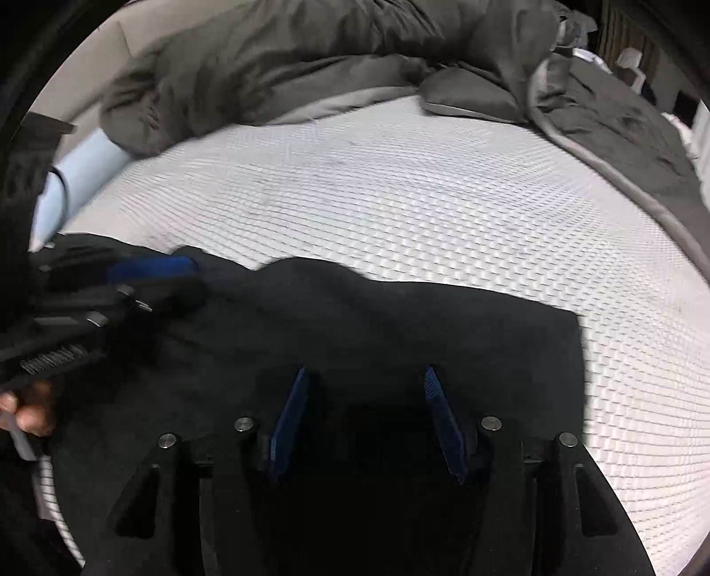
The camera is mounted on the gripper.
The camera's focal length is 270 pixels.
Looking at the point at (x=287, y=116) and the point at (x=427, y=342), the camera sits closer to the point at (x=427, y=342).
Of the point at (x=380, y=511) and the point at (x=565, y=388), the more remote from the camera is the point at (x=565, y=388).
Between the point at (x=274, y=430) and the point at (x=357, y=229), the one that comes first in depth is the point at (x=274, y=430).
Along the camera's viewing axis, the point at (x=208, y=306) is 15.2 cm out.
The distance of the point at (x=565, y=388) from the point at (x=287, y=116) is about 48.2 cm.
